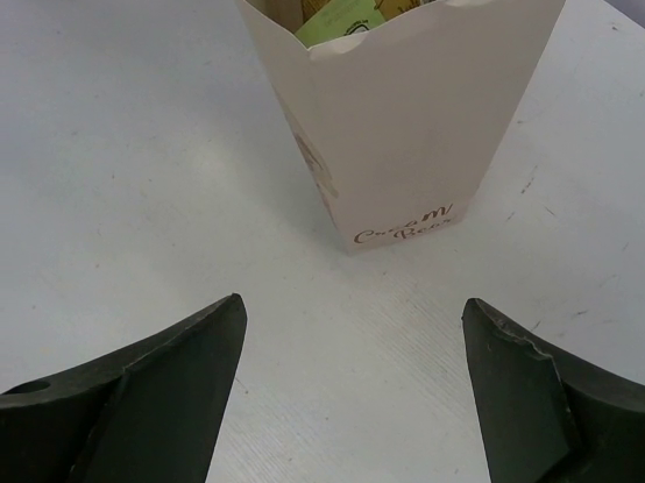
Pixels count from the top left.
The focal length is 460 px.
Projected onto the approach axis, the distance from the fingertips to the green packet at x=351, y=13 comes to 0.18 m.
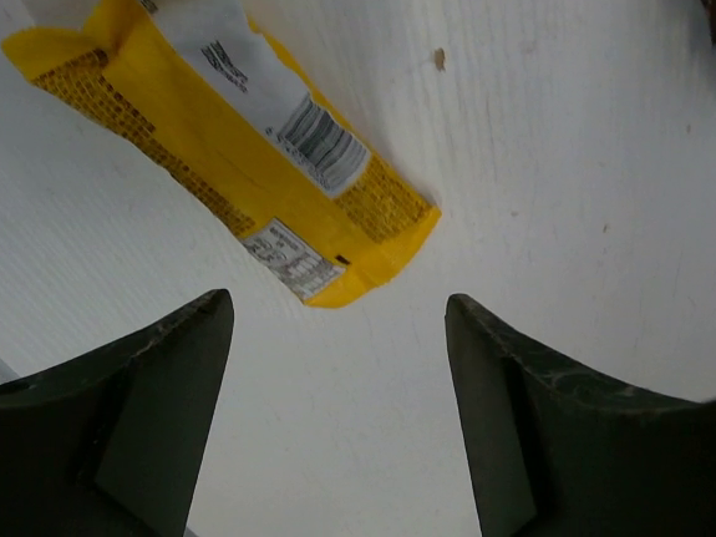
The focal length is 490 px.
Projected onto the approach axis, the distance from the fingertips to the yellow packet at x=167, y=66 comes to 0.03 m.
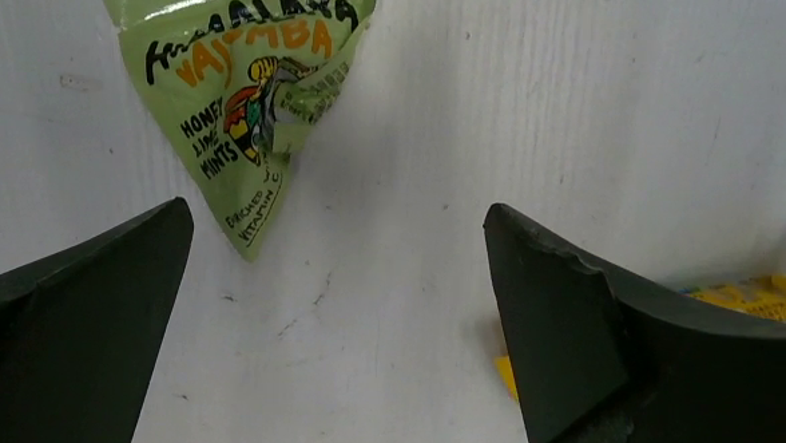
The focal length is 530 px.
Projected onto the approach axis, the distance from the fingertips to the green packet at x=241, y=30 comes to 0.05 m.
